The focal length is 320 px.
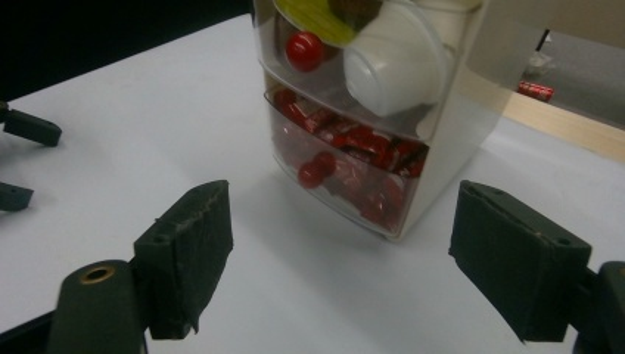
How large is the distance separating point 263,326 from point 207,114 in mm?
231

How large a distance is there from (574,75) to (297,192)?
205.0 cm

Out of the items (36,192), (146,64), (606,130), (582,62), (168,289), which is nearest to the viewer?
(168,289)

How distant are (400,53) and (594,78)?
2.127 meters

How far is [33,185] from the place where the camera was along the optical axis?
278 mm

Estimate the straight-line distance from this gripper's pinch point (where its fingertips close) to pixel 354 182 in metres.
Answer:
0.091

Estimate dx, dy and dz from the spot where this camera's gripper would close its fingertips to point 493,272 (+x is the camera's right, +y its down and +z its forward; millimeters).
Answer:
(36, 17, -34)

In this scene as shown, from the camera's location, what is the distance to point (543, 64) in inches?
66.92

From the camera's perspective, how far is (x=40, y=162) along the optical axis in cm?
29.7

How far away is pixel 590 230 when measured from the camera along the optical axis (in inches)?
9.38

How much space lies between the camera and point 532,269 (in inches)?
2.66

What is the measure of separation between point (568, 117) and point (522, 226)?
1.293 feet

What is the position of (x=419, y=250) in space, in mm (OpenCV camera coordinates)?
(77, 52, 229)

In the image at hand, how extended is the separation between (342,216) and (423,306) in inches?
3.31

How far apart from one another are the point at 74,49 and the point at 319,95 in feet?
1.464

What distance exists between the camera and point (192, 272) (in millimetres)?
71

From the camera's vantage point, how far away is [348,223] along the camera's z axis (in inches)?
9.65

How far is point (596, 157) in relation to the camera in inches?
11.46

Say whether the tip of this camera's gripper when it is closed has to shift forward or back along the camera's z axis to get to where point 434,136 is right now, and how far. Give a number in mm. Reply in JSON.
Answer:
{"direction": "forward", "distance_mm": 32}

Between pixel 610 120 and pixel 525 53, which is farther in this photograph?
pixel 610 120

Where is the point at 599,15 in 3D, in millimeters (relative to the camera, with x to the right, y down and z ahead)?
(1054, -592, 1172)

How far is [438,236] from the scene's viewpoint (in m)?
0.236

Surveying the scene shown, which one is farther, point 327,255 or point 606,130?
point 606,130

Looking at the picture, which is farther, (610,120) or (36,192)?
(610,120)

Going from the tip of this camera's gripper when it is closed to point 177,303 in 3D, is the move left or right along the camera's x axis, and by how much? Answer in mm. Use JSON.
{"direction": "left", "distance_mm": 37}

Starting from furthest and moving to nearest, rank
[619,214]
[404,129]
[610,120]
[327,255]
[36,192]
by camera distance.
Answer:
1. [610,120]
2. [36,192]
3. [619,214]
4. [327,255]
5. [404,129]

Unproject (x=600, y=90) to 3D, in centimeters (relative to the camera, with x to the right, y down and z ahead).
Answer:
(143.2, -42.7, 157.9)
